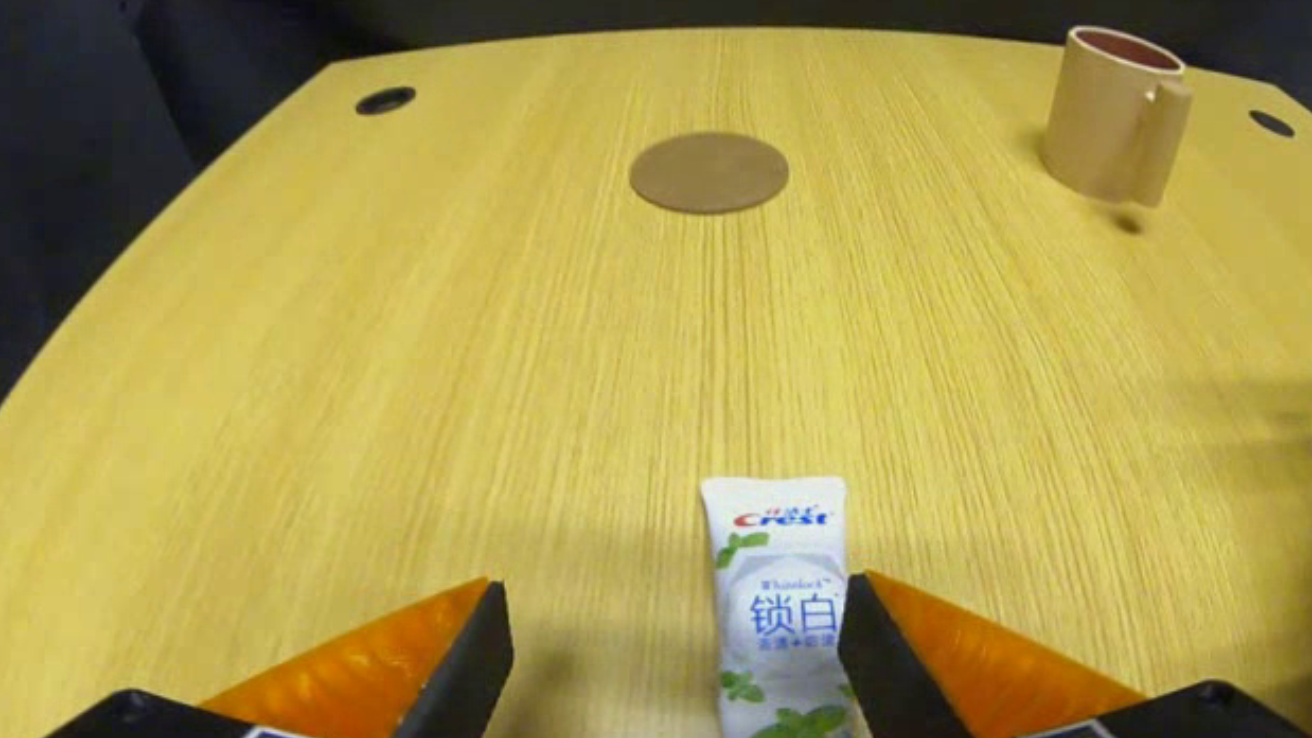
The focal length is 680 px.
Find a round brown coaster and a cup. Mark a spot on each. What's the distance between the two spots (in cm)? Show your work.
Round brown coaster: at (708, 172), depth ≈ 33.3 cm
Cup: at (1113, 111), depth ≈ 27.2 cm
Gap across the image ≈ 20.3 cm
Depth gap = 33.3 − 27.2 = 6.1 cm
Total distance = √(gap across the image² + depth gap²) = √(20.3² + 6.1²) = 21.2 cm
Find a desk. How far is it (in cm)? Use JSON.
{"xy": [520, 348], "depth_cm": 25.0}
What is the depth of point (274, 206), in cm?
34.3
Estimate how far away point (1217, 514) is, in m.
0.17
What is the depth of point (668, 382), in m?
0.23
